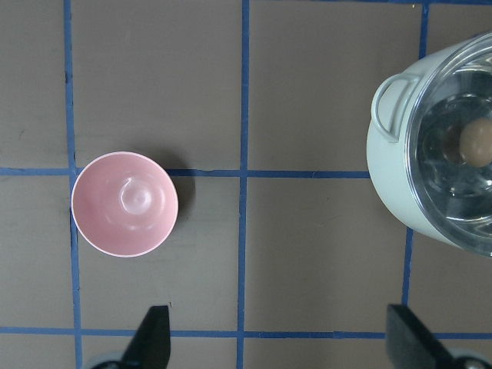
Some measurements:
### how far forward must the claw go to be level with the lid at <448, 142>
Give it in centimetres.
30.6 centimeters

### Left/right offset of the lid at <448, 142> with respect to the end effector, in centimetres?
right 24.5 centimeters

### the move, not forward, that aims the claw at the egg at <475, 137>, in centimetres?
right 26.4 centimeters, up 8.6 centimeters

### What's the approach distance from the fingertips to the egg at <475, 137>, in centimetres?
28.0 centimeters

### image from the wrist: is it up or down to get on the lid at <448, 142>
up

